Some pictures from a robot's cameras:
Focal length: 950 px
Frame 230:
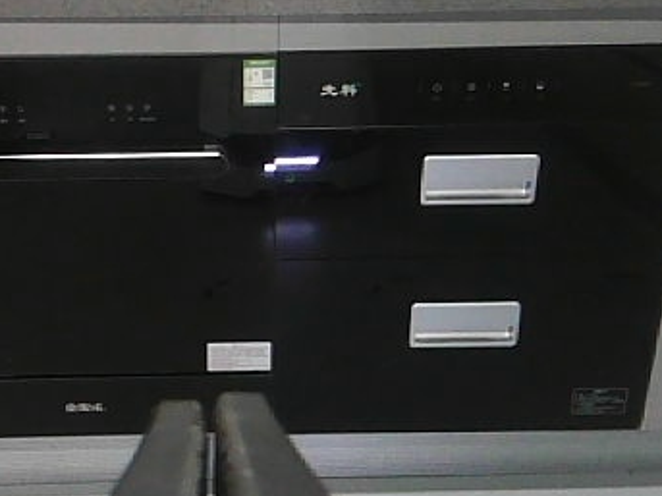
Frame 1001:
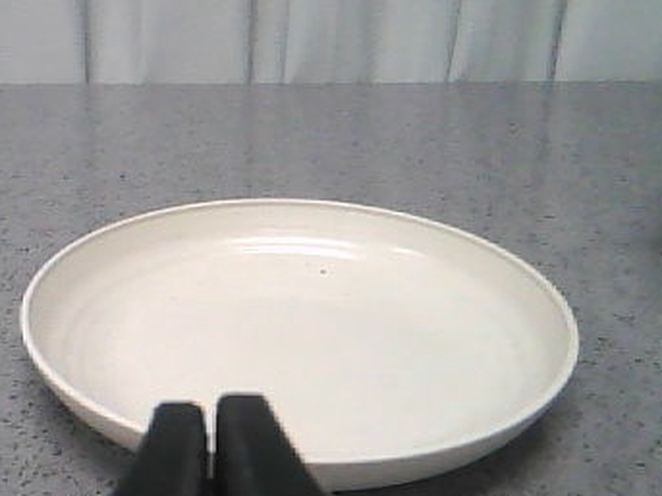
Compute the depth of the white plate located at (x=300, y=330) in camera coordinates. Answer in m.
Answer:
0.37 meters.
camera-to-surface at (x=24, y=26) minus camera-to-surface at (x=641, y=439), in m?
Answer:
0.37 meters.
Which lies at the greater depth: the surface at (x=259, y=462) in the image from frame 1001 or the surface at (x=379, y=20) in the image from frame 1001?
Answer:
The surface at (x=379, y=20) in the image from frame 1001.
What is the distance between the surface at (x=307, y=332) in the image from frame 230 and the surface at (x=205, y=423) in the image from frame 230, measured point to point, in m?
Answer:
1.37 meters.
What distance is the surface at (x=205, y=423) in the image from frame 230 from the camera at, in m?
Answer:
0.11 meters.
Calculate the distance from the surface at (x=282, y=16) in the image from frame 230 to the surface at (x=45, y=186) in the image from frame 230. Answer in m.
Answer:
0.40 meters.
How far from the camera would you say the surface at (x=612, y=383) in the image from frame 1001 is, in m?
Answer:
0.37 meters.
